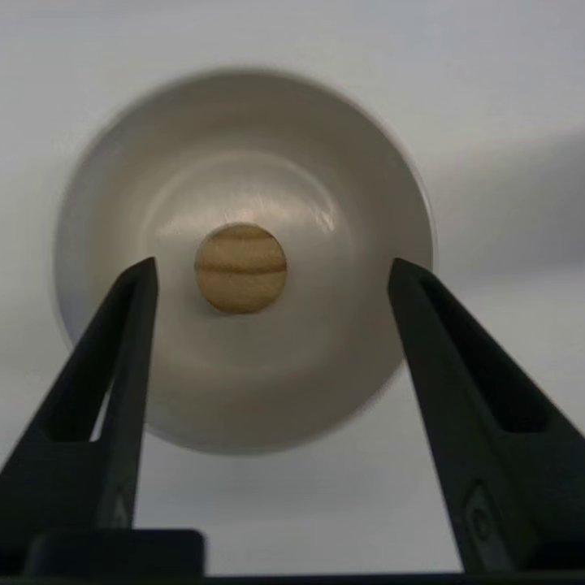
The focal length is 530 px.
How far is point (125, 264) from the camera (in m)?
0.21
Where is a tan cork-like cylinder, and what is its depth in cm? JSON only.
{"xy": [241, 269], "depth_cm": 20.4}
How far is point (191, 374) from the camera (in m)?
0.21
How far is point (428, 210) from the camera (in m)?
0.17
